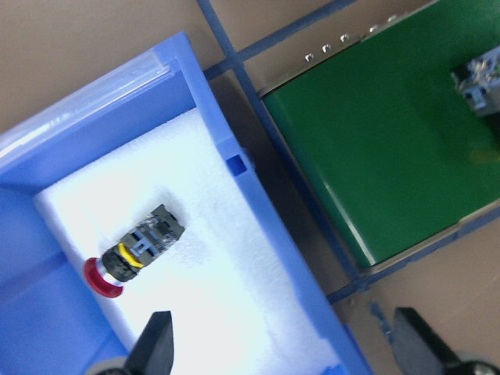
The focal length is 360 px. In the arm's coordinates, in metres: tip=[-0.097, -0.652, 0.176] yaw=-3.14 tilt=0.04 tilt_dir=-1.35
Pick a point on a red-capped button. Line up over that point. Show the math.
Red-capped button: at (106, 289)
Where the gripper would land: (269, 244)
Error right in the picture ≈ -0.129 m
Error up in the picture ≈ -0.027 m
Picture right, in the arm's axes = (cos(yaw), sin(yaw)) = (cos(-3.14), sin(-3.14)) = (-1.000, -0.002)
Picture up, in the arm's axes = (-sin(yaw), cos(yaw)) = (0.002, -1.000)
Move = error right · picture right + error up · picture up = -0.129 · (-1.000, -0.002) + (-0.027) · (0.002, -1.000) = (0.129, 0.027) m
Goal = tip + move = (-0.097, -0.652) + (0.129, 0.027) = (0.032, -0.625) m
Length of the move = √(0.129² + 0.027²) = 0.132 m
Lined up to begin with (within 0.02 m)? 0.132 ≥ 0.02, so no
